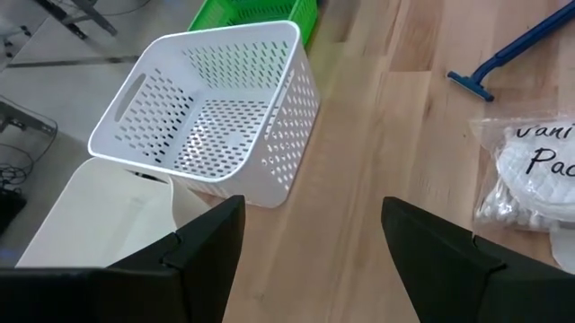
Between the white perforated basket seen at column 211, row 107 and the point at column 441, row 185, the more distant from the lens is the white perforated basket seen at column 211, row 107.
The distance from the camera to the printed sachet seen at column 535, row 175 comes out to 16.5 centimetres.
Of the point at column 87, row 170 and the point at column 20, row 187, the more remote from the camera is the point at column 20, row 187.
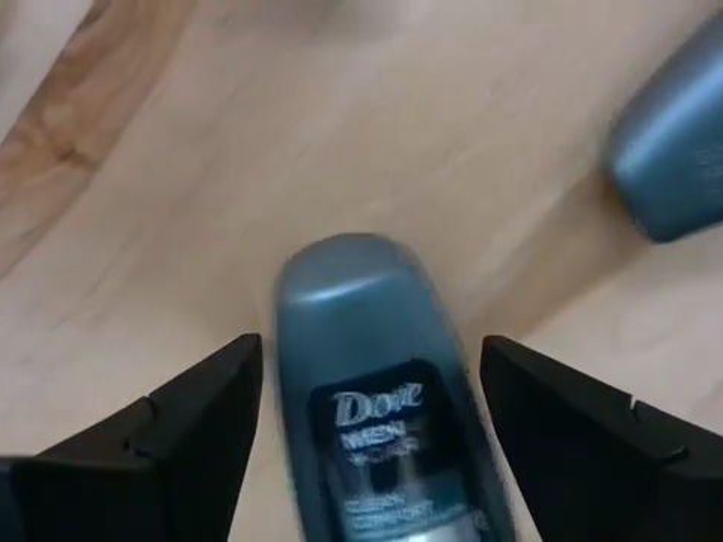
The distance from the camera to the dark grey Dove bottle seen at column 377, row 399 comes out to 9.1 centimetres.
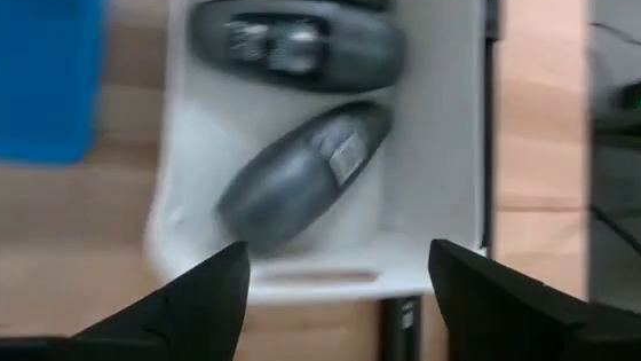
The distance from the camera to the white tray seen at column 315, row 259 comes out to 21.3 centimetres.
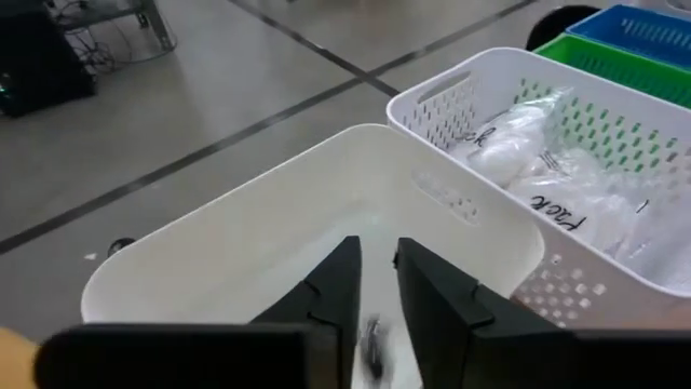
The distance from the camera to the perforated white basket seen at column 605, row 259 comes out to 15.6 centimetres.
